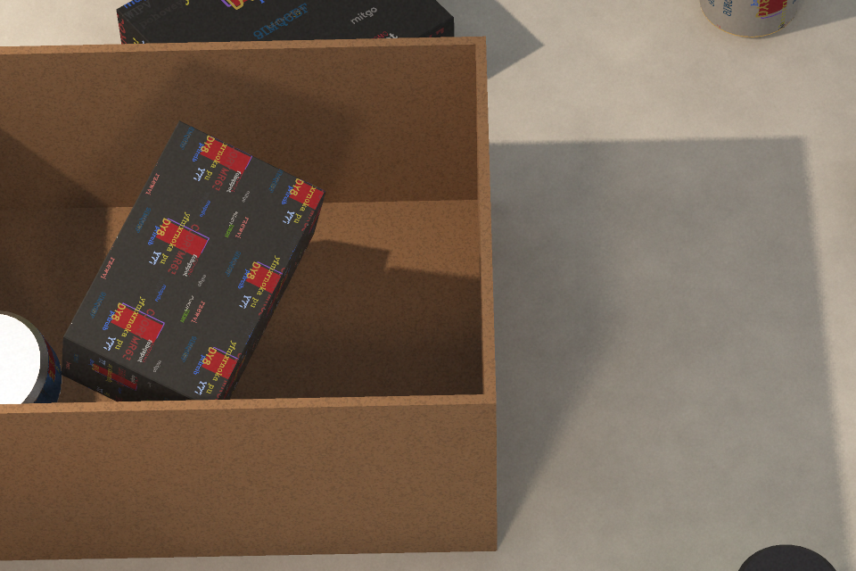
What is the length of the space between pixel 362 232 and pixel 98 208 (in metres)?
0.19

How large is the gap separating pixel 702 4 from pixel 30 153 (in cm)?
51.7

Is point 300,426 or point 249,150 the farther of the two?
point 249,150

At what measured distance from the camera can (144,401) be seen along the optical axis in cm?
192.9

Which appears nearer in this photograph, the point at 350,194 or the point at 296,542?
the point at 296,542

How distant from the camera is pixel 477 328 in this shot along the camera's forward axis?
210.3 centimetres

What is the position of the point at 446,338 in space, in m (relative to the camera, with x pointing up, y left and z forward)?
(-0.037, -0.013, 2.098)

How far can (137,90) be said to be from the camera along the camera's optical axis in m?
2.07

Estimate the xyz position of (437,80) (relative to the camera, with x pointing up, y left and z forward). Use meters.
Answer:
(0.139, -0.006, 2.067)

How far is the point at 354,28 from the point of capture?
219.6 centimetres

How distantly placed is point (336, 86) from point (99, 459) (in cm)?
32.8

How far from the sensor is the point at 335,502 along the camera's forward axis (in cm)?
194.9

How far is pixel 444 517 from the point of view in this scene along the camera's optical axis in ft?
6.45

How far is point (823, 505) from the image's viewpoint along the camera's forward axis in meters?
2.01

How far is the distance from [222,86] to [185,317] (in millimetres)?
234

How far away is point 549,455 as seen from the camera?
2042 mm

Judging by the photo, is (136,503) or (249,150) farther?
(249,150)

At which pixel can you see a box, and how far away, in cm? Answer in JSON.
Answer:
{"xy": [192, 275], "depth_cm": 190.4}
